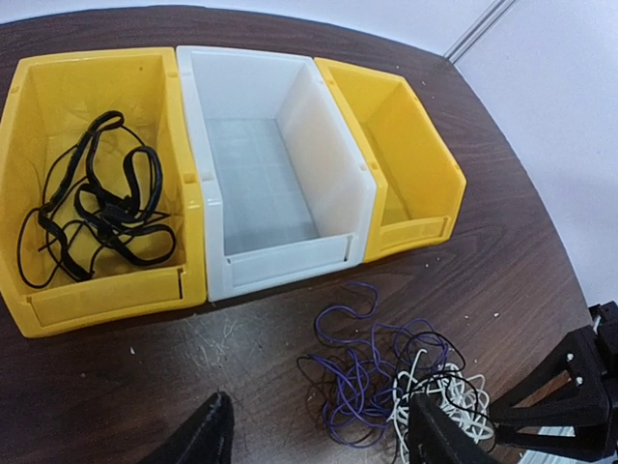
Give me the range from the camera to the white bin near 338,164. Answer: 9.5 inches
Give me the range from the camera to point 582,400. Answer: 4.8 inches
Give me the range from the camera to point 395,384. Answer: 9.5 inches
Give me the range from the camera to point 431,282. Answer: 12.6 inches
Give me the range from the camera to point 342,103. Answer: 9.7 inches
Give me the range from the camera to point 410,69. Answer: 20.8 inches
